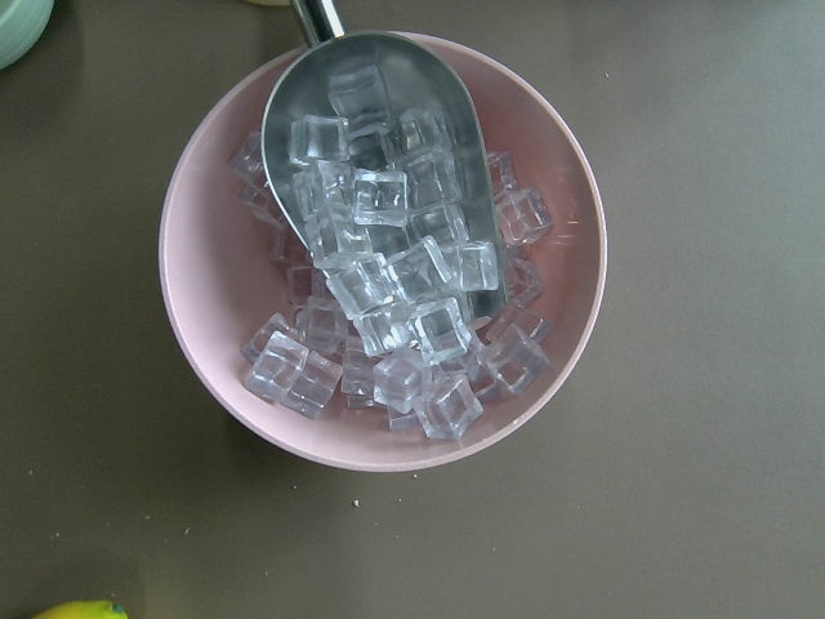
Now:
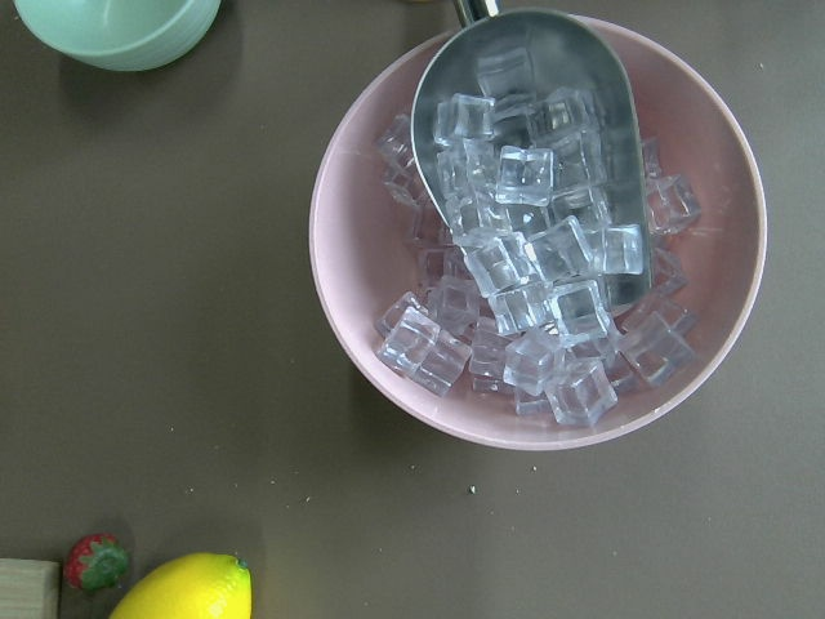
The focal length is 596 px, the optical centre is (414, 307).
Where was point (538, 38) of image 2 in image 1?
[385, 58]
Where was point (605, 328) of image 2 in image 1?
[465, 344]
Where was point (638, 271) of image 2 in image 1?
[495, 287]
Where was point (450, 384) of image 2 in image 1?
[323, 406]
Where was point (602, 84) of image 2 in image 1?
[451, 105]
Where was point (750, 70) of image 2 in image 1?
[597, 79]
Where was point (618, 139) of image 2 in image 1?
[467, 158]
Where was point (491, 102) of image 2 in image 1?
[345, 122]
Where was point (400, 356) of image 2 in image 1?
[269, 382]
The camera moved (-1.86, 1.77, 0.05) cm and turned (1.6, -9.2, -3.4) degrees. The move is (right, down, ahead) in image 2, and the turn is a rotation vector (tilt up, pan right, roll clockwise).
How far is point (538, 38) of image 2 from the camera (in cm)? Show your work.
Same point in image 1: (385, 58)
Lens distortion: small
With the camera's turn undone = (385, 58) rotated by (-1.6, 9.2, 3.4) degrees = (495, 77)
Disparity in x = 495 - 538 = -43 px
Pixels from centre = 495 - 414 = 81 px
Depth = (focal length · move right - pixels from centre · move ahead) / disparity = (596 · (-1.86) - 81 · 0.05) / (-43) = (-1108.56 - 4.05) / (-43) = -1112.61 / (-43) = 25.9 cm
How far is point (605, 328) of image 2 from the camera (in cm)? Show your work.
Same point in image 1: (465, 344)
Lens distortion: small
With the camera's turn undone = (465, 344) rotated by (-1.6, 9.2, 3.4) degrees = (561, 368)
Disparity in x = 561 - 605 = -44 px
Pixels from centre = 561 - 414 = 147 px
Depth = (focal length · move right - pixels from centre · move ahead) / disparity = (596 · (-1.86) - 147 · 0.05) / (-44) = (-1108.56 - 7.35) / (-44) = -1115.91 / (-44) = 25.4 cm
